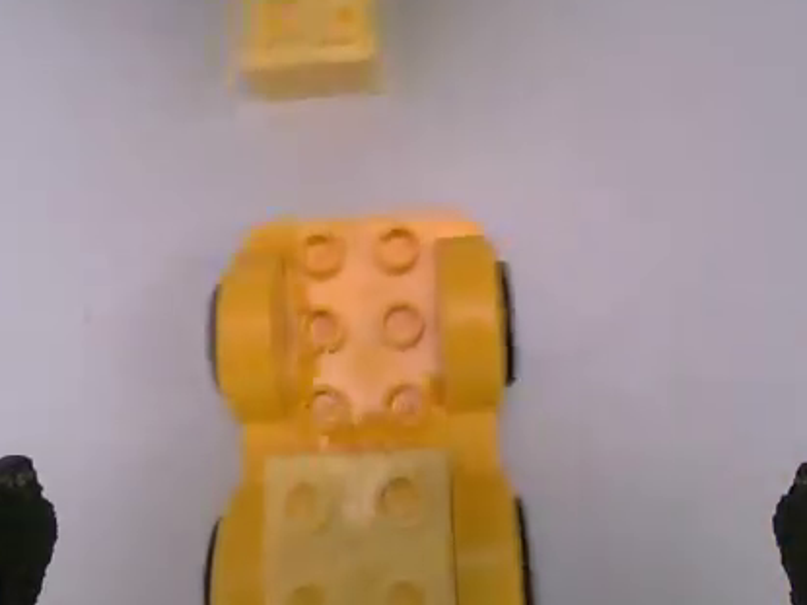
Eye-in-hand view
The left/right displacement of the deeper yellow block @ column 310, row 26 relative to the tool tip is 2.3 centimeters to the left.
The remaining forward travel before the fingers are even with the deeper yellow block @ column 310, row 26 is 10.8 centimeters.
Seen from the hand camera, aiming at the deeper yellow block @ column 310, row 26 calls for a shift up.
